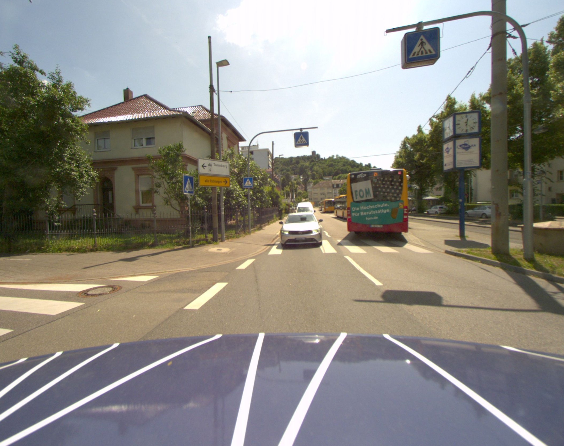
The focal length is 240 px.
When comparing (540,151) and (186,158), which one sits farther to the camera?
(540,151)

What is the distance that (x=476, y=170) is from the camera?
1087 centimetres

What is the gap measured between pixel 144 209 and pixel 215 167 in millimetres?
7183

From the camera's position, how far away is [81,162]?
10561 mm

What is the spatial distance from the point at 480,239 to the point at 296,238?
29.2 ft

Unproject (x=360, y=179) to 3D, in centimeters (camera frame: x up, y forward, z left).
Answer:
(197, 1114, -345)

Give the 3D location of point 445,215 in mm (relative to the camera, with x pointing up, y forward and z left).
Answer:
(1086, 33130, -20797)

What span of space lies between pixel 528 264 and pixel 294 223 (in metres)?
8.51

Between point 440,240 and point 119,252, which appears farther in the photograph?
point 440,240

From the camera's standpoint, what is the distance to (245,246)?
450 inches

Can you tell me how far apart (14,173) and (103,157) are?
6.75 meters

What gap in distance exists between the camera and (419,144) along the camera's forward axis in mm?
33065

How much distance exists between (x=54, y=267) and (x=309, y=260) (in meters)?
8.32

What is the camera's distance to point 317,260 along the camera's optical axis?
26.6 feet

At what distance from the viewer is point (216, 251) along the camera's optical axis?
996 cm

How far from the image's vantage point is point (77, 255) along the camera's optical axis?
8.75m

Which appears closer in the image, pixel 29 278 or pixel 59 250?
pixel 29 278

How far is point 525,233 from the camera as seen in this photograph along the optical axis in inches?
252

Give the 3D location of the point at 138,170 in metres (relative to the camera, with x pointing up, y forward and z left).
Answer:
(3.34, 14.63, 9.19)

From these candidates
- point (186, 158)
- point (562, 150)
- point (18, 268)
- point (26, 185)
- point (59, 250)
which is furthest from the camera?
point (562, 150)

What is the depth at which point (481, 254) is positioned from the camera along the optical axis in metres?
7.97

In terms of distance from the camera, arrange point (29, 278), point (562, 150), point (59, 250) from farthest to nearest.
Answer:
1. point (562, 150)
2. point (59, 250)
3. point (29, 278)

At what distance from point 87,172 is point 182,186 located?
500 cm
